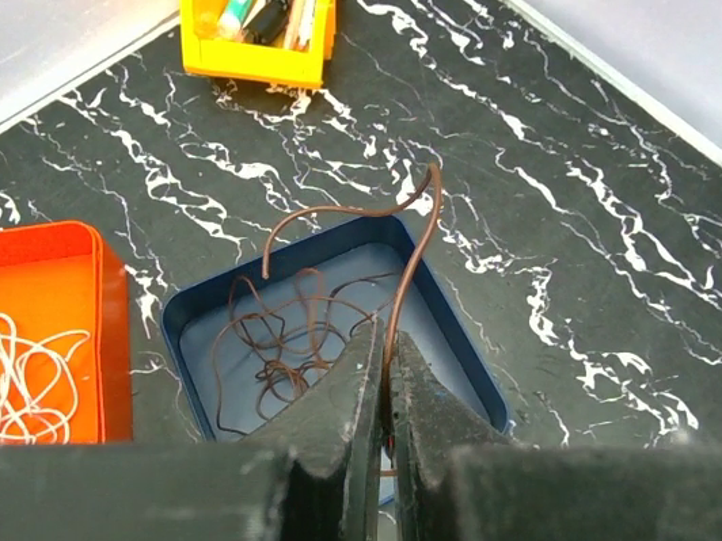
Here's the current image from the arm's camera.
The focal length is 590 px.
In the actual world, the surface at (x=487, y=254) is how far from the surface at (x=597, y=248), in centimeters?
9.6 cm
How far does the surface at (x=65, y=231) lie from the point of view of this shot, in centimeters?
42.5 cm
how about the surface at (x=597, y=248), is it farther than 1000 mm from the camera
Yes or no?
no
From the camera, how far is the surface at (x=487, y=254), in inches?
19.0 in
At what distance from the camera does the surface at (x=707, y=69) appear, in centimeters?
52.0 cm
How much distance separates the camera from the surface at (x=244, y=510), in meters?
0.033 m
